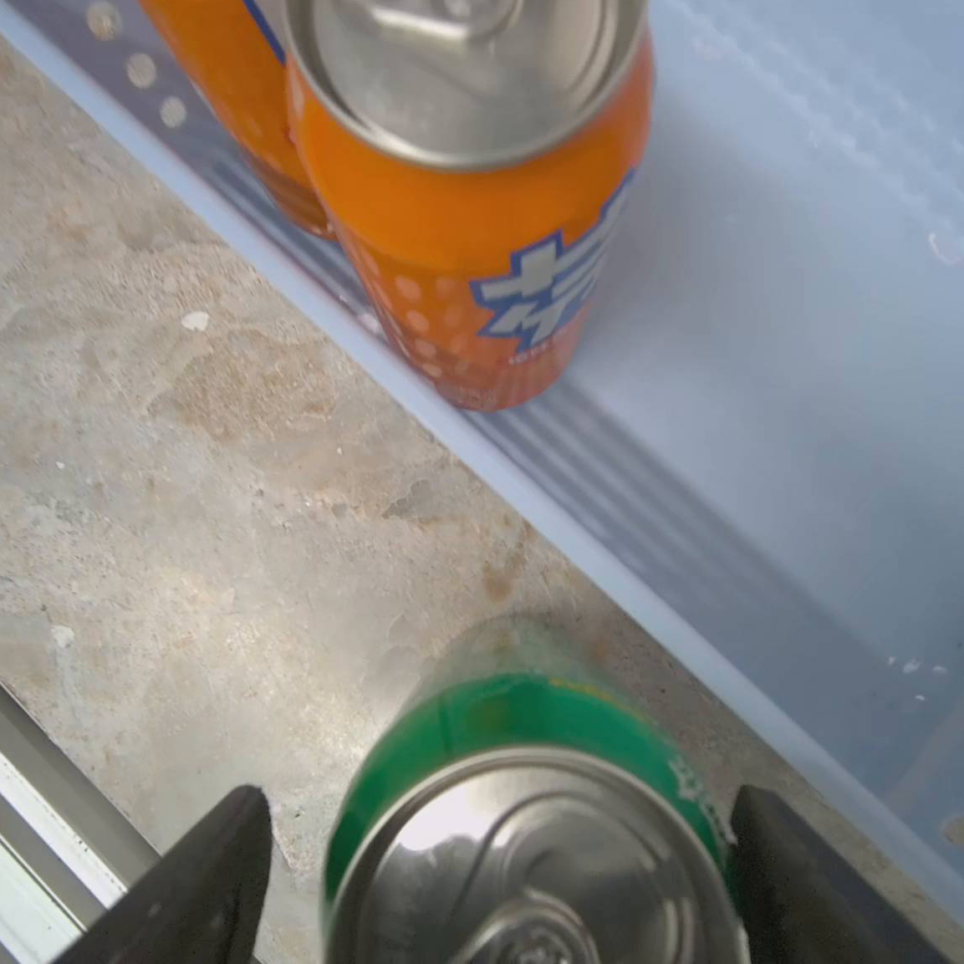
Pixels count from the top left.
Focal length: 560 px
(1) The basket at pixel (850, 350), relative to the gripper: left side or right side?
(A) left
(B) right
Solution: B
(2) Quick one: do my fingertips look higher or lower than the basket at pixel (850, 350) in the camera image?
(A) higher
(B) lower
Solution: B
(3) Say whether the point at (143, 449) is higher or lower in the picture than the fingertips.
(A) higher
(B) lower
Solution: A
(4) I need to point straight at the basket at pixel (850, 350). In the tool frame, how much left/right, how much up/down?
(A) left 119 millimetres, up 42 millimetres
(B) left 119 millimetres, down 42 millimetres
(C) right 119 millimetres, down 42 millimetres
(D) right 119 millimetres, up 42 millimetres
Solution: D
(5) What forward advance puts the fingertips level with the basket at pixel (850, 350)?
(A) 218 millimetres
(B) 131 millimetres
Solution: B
